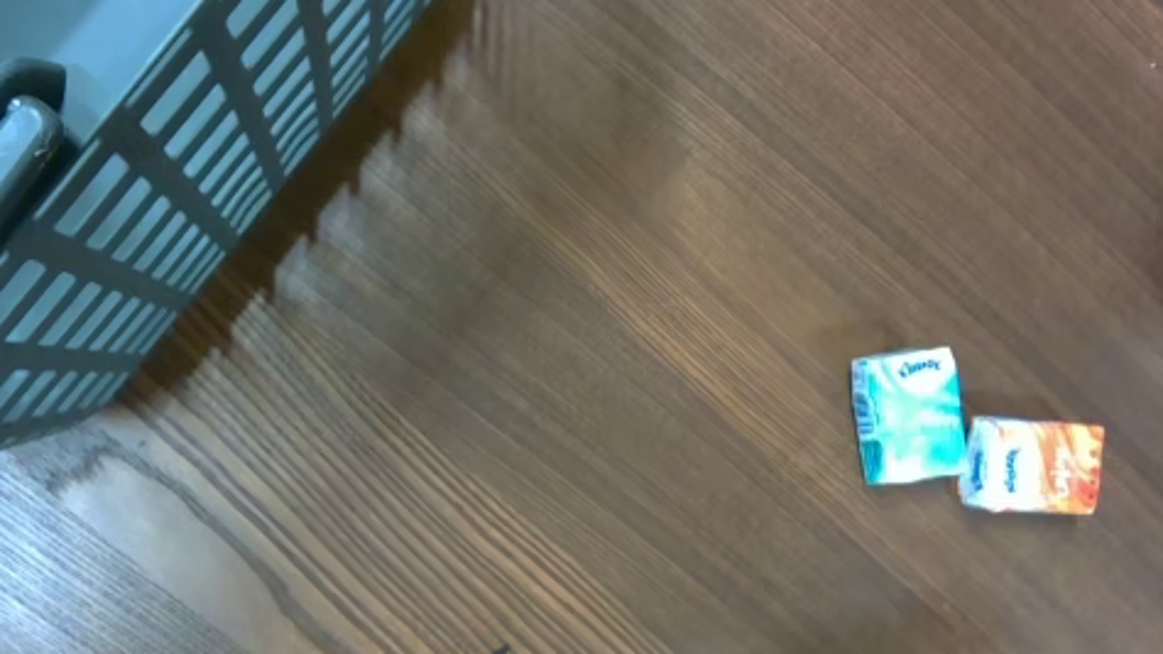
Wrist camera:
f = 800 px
[request] What width must the gripper clear to close on the teal pack at (907, 398)? Reply in plain English.
[reply] Something like 5.5 cm.
[request] What distance is the teal pack at (907, 398) from the camera at? Reply in plain English.
[reply] The teal pack at (907, 398) sits about 43.8 cm away.
